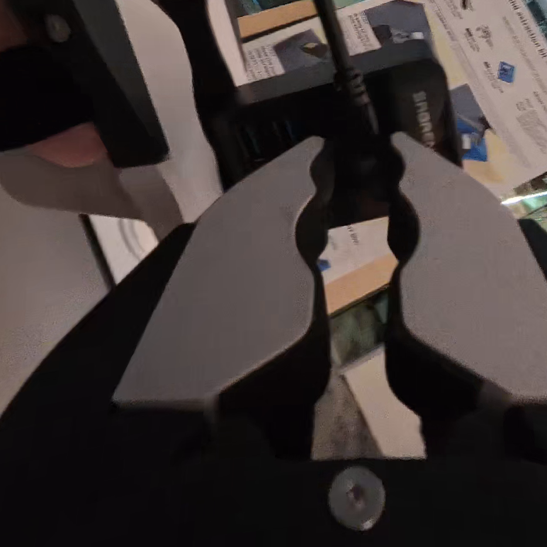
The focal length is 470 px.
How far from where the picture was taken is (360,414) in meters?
4.194

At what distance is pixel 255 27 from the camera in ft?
1.664

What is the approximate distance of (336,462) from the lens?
0.059 m

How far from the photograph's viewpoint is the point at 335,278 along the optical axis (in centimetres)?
49.3

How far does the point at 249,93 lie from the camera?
0.142 meters

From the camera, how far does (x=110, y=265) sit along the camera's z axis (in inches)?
20.68

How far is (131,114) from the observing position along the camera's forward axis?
4.45 inches

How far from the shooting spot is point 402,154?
4.29 inches

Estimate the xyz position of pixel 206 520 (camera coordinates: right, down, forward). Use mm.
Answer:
(-6, 24, 57)

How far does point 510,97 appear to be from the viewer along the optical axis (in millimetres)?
497

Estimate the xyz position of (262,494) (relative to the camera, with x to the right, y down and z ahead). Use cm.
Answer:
(0.0, 2.2, 5.8)
